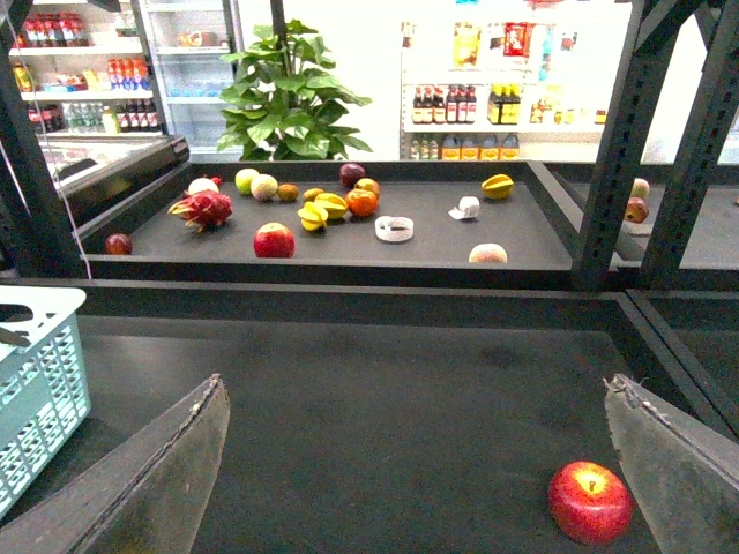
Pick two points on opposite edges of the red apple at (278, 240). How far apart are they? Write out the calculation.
Actual span ~ 9.3 cm
Endpoints: (253, 240), (293, 240)
Apparent span = 293 - 253 = 40 px
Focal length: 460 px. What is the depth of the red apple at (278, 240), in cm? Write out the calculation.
Depth = focal length * actual span / apparent span = 460 * 9.3 / 40 = 107.0 cm
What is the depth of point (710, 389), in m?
0.612
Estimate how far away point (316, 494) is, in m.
0.571
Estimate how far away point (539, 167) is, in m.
1.452
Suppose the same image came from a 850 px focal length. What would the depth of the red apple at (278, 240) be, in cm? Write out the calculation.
Depth = focal length * actual span / apparent span = 850 * 9.3 / 40 = 197.6 cm
